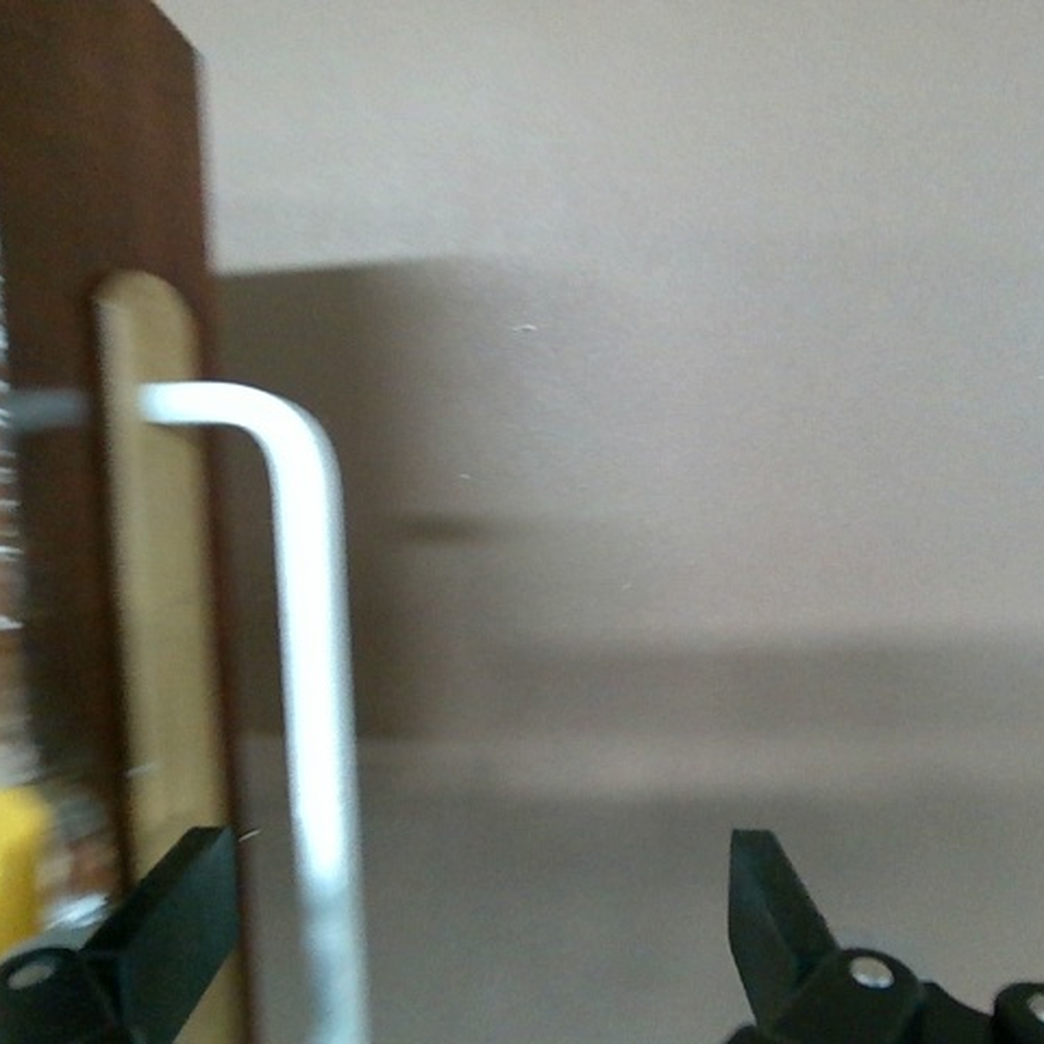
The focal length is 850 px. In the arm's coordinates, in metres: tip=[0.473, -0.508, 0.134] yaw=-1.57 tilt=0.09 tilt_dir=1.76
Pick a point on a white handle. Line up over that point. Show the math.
White handle: pixel (305, 488)
Spot straight below the gripper: (545, 661)
Offset right in the image ~ -0.032 m
Offset up in the image ~ 0.071 m
Image right, in the arm's axes = (cos(yaw), sin(yaw)) = (cos(-1.57), sin(-1.57)) = (0.001, -1.000)
Image up, in the arm's axes = (-sin(yaw), cos(yaw)) = (1.000, 0.001)
Move = offset right * image right + offset up * image up = -0.032 * (0.001, -1.000) + 0.071 * (1.000, 0.001) = (0.071, 0.032) m
New position = tip + move = (0.473, -0.508) + (0.071, 0.032) = (0.544, -0.476) m
Length of the move = sqrt(0.071**2 + 0.032**2) = 0.078 m
Lined up already (within 0.02 m)? 0.078 >= 0.02, so no
